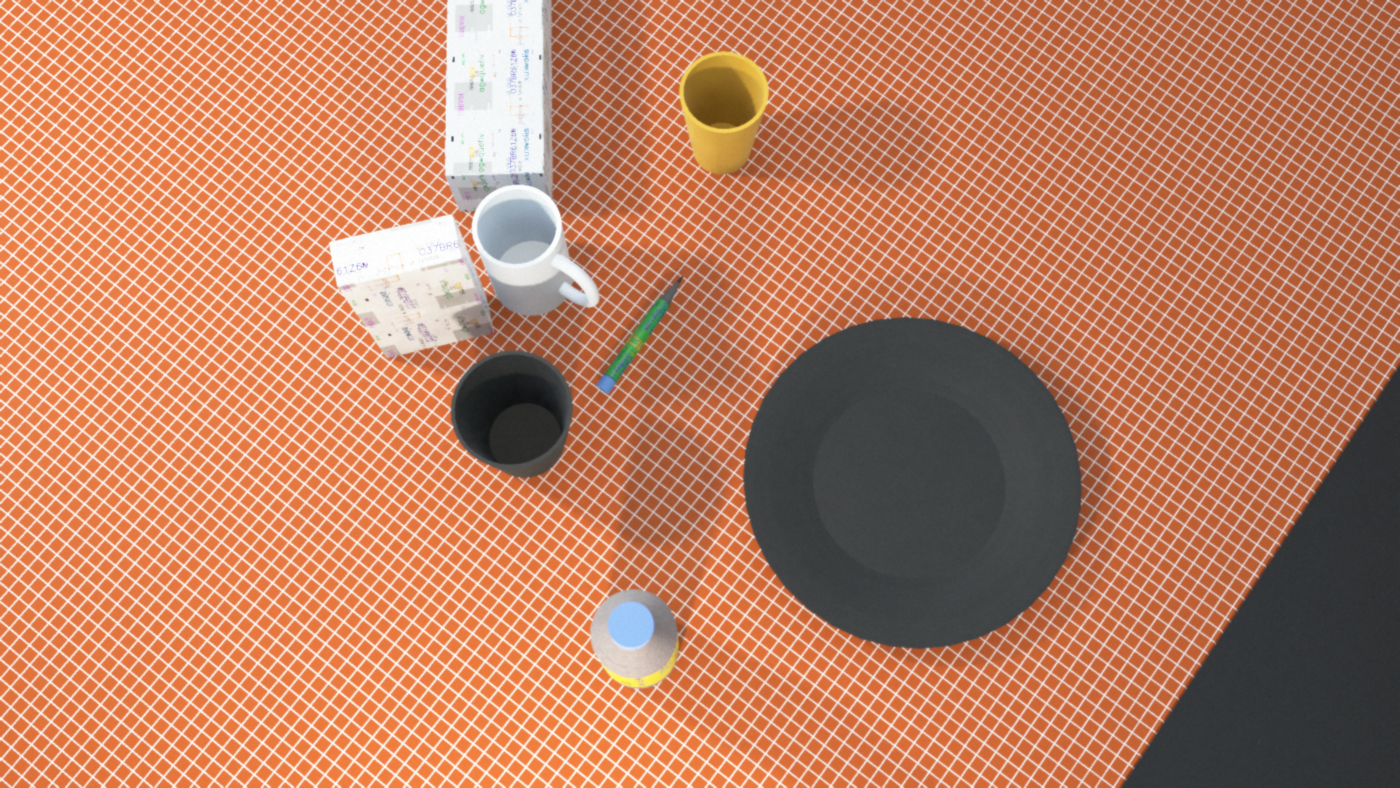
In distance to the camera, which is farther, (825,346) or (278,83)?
(278,83)

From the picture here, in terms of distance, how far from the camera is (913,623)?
1122 millimetres

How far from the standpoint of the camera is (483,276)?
1.210 m

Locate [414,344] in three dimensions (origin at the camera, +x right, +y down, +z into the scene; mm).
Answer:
(-225, -39, 1177)

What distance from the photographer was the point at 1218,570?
1.149 metres

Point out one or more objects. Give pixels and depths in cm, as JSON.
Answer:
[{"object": "box", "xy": [413, 285], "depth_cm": 105.9}, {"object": "bottle", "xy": [635, 638], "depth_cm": 97.8}]

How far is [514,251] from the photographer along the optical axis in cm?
121.2

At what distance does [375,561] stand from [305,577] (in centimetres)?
5.4

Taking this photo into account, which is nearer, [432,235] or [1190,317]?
[432,235]

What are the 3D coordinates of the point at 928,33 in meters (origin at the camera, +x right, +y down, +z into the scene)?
(0.194, -0.307, 1.270)

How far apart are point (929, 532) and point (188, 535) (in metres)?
0.572

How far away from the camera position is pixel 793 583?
1.126 m

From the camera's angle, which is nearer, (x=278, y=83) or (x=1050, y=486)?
(x=1050, y=486)

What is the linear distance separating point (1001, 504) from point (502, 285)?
421 mm

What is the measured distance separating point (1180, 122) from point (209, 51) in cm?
81.9

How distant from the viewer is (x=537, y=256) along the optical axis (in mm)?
1211

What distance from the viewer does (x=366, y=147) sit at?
1240mm

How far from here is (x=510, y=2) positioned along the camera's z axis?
1.193 m
